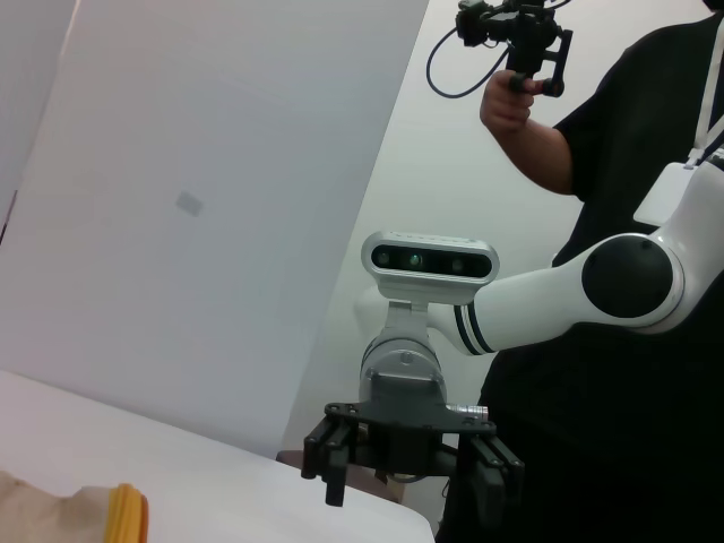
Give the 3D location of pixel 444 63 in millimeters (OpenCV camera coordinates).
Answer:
(228, -537, 1761)

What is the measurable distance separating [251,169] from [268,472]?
14.29 inches

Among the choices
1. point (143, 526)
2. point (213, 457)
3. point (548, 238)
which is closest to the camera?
point (143, 526)

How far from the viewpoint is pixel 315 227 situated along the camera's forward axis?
0.86 meters

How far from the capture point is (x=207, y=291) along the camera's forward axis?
85.6 centimetres

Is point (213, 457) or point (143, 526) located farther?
point (213, 457)

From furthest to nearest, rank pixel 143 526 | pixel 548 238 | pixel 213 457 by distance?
1. pixel 548 238
2. pixel 213 457
3. pixel 143 526

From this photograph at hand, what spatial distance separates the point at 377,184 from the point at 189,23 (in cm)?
96.5

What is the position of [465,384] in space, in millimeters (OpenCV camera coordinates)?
(282, 278, 1751)

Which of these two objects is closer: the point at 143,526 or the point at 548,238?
the point at 143,526

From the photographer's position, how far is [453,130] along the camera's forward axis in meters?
1.78

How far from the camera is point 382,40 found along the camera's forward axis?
33.57 inches

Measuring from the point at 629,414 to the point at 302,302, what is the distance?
39.6 cm

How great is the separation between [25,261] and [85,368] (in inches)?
5.86

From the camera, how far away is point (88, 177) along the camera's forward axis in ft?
2.79

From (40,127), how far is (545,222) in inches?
51.22

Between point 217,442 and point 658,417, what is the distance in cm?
49.8

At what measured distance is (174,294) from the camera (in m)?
0.85

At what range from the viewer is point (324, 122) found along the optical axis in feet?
2.80

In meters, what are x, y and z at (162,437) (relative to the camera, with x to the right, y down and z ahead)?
(-0.218, 0.185, 0.789)

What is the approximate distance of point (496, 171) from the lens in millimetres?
1782

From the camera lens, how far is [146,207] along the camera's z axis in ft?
2.80
